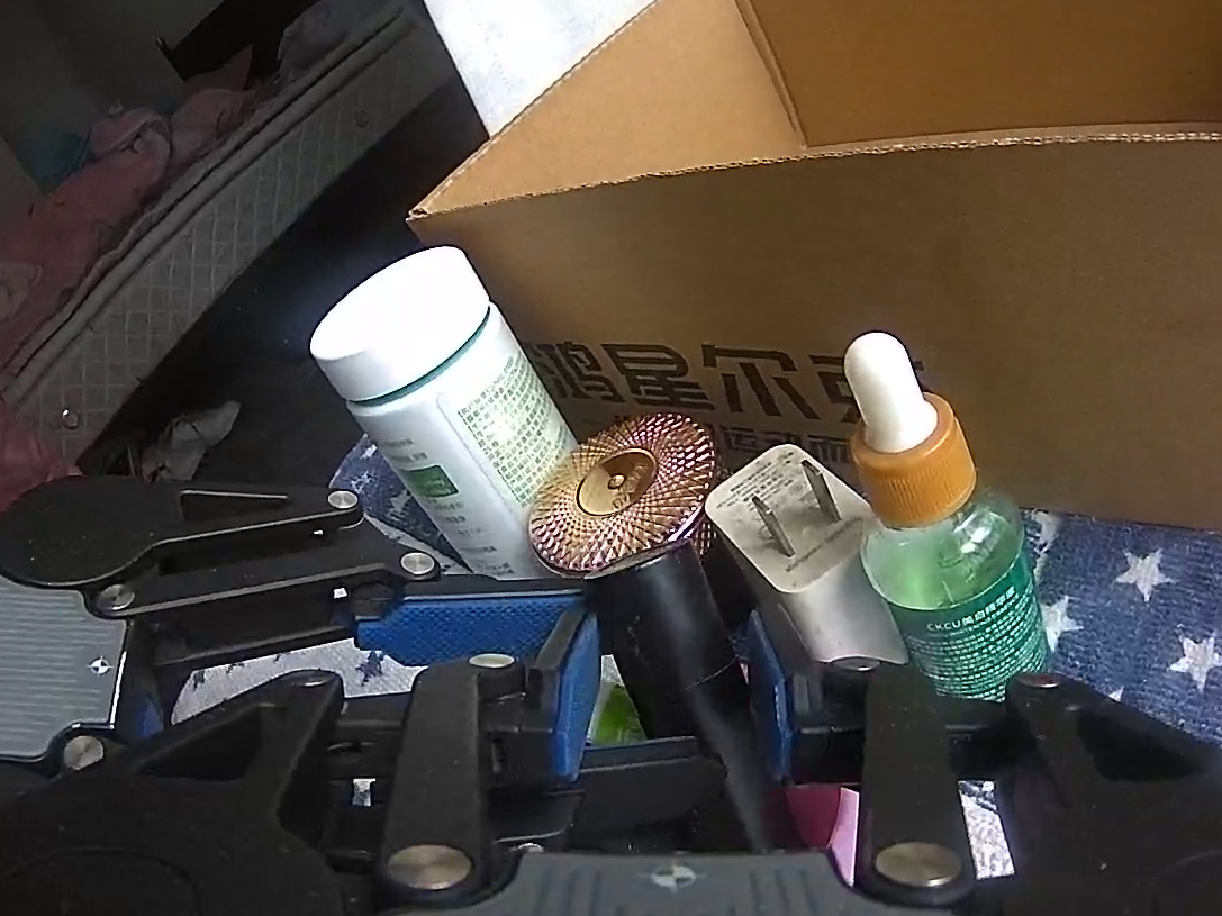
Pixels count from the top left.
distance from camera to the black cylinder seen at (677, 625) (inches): 5.2
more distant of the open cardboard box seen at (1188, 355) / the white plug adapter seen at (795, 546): white plug adapter
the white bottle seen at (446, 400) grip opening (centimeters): 4.8
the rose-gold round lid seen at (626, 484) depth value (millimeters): 218
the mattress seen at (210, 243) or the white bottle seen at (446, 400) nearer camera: white bottle
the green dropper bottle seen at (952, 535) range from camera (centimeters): 14.4
